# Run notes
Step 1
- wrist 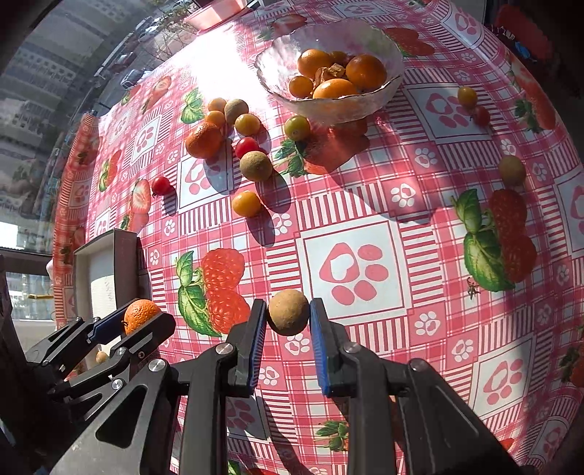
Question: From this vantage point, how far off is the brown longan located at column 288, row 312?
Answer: 110mm

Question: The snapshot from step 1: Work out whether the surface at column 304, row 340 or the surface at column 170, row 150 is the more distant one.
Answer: the surface at column 170, row 150

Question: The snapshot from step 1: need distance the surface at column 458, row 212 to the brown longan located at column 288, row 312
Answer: 140mm

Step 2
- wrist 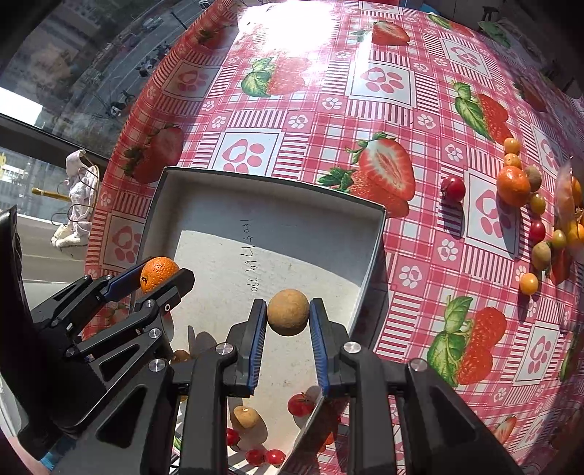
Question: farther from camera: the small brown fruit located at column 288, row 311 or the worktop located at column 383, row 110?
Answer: the worktop

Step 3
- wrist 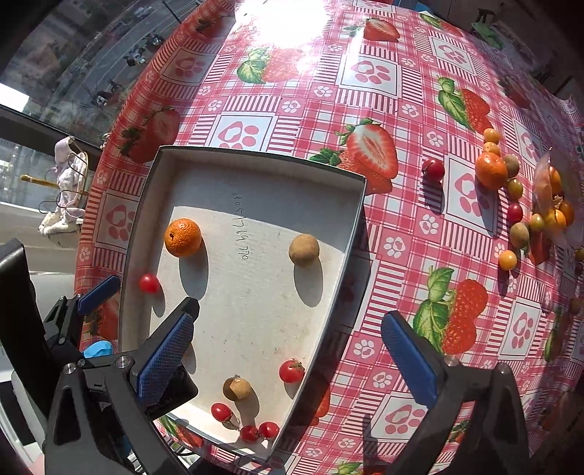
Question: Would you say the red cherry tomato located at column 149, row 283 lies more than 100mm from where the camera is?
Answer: yes

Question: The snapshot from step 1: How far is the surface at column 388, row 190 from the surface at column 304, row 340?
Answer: 128mm

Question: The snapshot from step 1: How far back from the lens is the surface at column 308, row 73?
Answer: 159mm

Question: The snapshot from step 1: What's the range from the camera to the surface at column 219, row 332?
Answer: 185mm

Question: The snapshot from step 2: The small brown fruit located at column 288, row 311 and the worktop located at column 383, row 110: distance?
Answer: 200mm

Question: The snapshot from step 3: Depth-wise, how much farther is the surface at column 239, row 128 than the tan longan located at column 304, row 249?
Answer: 47mm

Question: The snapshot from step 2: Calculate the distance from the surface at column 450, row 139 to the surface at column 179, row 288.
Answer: 268mm

